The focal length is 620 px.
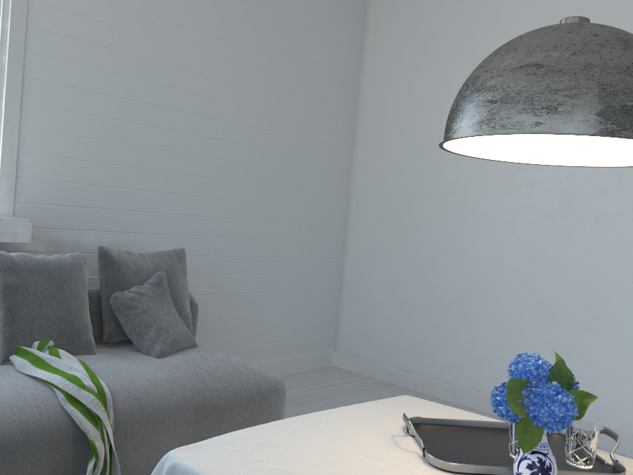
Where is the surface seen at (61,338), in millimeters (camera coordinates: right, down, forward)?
(-1326, 525, 3194)

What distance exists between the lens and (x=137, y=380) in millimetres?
2998

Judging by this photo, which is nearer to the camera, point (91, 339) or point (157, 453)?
point (157, 453)

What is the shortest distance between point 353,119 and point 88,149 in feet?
8.76

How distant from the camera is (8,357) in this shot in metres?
2.99

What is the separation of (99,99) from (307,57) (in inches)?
78.5

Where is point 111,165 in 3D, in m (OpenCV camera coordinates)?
(-1.35, -0.47, 4.09)

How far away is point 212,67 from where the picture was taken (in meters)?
4.61

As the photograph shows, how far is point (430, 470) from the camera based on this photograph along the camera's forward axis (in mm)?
1702

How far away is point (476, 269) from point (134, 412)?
3042mm

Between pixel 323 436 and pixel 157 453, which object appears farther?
pixel 157 453

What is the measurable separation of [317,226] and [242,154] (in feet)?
3.57

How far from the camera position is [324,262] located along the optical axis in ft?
18.8

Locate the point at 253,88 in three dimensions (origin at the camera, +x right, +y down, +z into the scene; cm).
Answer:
(-50, -118, 492)

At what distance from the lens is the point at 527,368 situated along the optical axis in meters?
1.61

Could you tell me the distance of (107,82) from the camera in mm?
4019

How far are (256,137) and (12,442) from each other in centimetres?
313

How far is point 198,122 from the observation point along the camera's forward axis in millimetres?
4569

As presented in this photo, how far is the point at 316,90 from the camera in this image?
5.45m

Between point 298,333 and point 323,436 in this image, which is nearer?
point 323,436

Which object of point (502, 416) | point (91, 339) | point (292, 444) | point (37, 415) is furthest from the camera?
point (91, 339)

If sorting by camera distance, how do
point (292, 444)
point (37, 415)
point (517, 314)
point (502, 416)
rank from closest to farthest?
point (502, 416) → point (292, 444) → point (37, 415) → point (517, 314)

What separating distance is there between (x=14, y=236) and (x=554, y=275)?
3.58 metres
